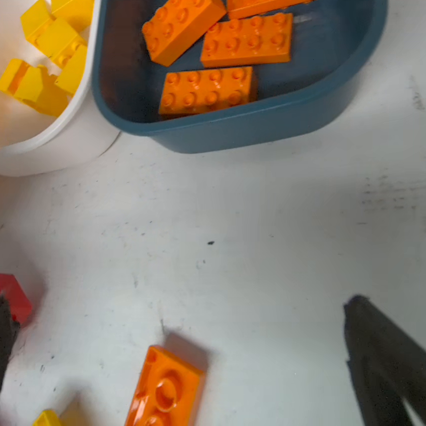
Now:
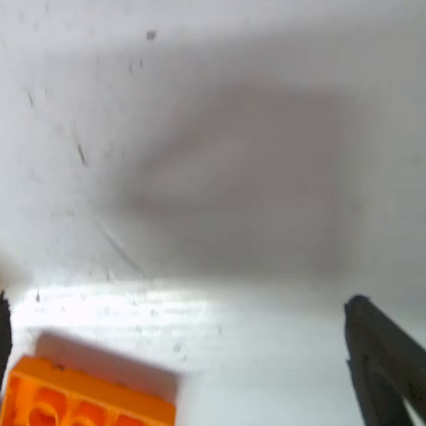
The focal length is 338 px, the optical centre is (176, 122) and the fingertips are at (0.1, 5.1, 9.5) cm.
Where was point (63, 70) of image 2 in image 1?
[157, 264]
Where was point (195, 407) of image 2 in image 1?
out of view
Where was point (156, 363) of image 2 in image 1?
out of view
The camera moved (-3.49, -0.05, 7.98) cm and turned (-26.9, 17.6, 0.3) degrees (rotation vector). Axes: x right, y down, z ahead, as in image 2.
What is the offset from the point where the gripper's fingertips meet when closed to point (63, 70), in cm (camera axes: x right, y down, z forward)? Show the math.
Same point in image 1: (157, 264)
Lens distortion: small, but non-square pixels can throw off triangulation
Estimated depth ≈ 13.7 cm
Right of the camera = (x − centre x) × depth / focal length = (63 − 176) × 13.7 / 338 = -4.6 cm
Down from the camera = (y − centre y) × depth / focal length = (70 − 122) × 13.7 / 338 = -2.1 cm
From the fingertips = (right, down, depth) − fingertips = (-4.6, -2.1, 13.7) − (0.1, 5.1, 9.5) = (-4.7, -7.2, 4.2) cm
Between the fingers? no
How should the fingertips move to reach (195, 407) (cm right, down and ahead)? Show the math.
Same point in image 1: out of view, so can't triangulate
Estimated depth ≈ 13.2 cm
Right of the camera ≈ 0.7 cm
Down from the camera ≈ 10.4 cm
From the fingertips = (right, down, depth) − fingertips = (0.7, 10.4, 13.2) − (0.1, 5.1, 9.5) = (0.6, 5.3, 3.7) cm
Between the fingers? no
